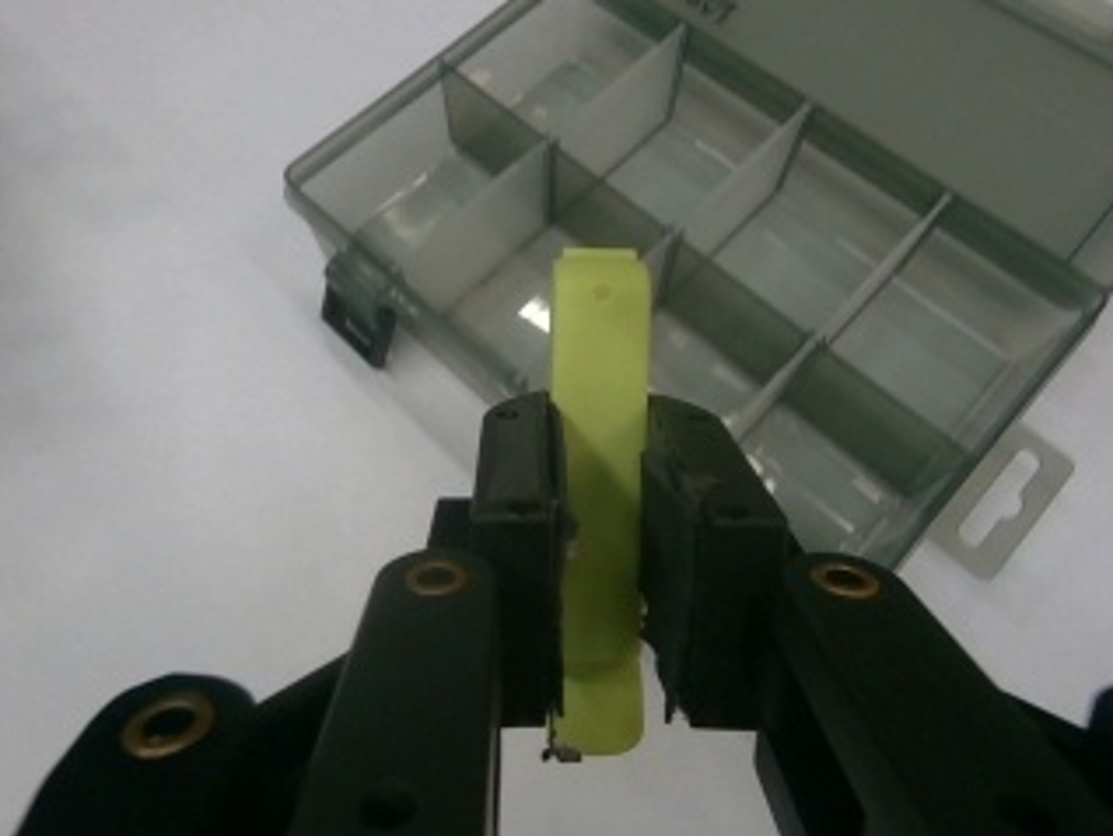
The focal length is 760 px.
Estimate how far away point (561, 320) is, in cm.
8.8
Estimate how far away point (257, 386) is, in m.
0.242
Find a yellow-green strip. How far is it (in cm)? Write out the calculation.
Pixel: (596, 435)
Edge pixels: (600, 250), (600, 753)
Apparent size = 753 - 250 = 503 px
Actual size ≈ 6.3 cm
Distance = focal length * actual size / apparent size = 760 * 6.3 / 503 = 9.5 cm
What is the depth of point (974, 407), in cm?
22.9
